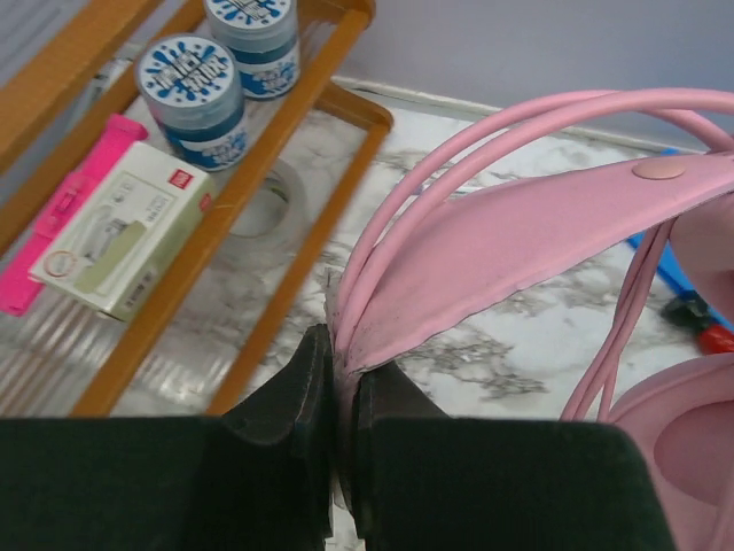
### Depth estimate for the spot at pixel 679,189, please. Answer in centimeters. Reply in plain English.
The distance from the camera to the spot at pixel 679,189 is 9.8 cm.

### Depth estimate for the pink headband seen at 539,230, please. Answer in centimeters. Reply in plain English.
The distance from the camera to the pink headband seen at 539,230 is 10.6 cm.

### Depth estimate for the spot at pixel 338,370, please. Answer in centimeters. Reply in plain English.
The distance from the camera to the spot at pixel 338,370 is 10.8 cm.

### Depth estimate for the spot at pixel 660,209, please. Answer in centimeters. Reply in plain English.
The distance from the camera to the spot at pixel 660,209 is 9.6 cm.

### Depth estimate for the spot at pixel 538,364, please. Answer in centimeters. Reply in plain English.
The distance from the camera to the spot at pixel 538,364 is 48.0 cm.

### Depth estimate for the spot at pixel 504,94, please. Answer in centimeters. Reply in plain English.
The distance from the camera to the spot at pixel 504,94 is 57.2 cm.

